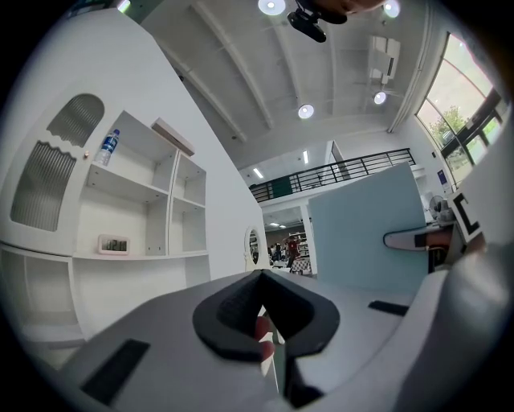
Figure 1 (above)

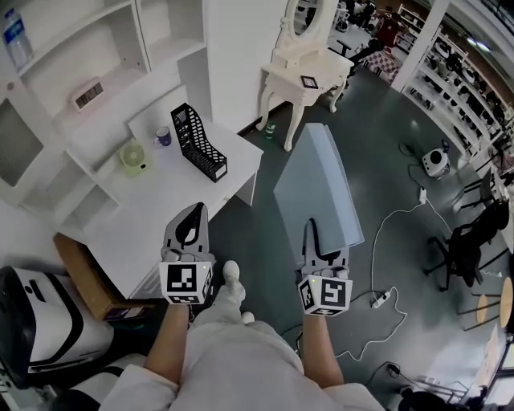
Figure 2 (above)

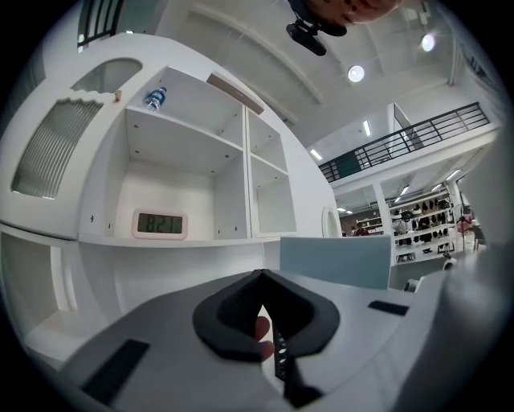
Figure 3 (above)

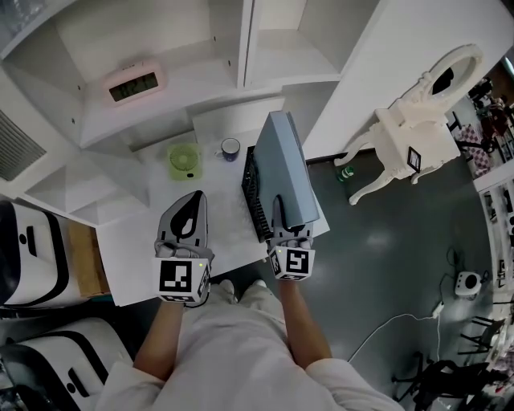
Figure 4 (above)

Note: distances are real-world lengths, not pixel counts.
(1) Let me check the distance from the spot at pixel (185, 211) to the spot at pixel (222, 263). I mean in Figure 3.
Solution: 0.9 feet.
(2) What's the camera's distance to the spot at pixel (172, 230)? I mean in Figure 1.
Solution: 2.4 feet.
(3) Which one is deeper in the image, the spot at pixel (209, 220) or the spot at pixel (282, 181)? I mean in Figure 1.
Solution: The spot at pixel (282, 181).
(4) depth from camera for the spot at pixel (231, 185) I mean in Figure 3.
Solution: 1.4 feet.
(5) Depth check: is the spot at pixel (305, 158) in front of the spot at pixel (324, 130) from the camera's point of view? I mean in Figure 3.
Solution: Yes.
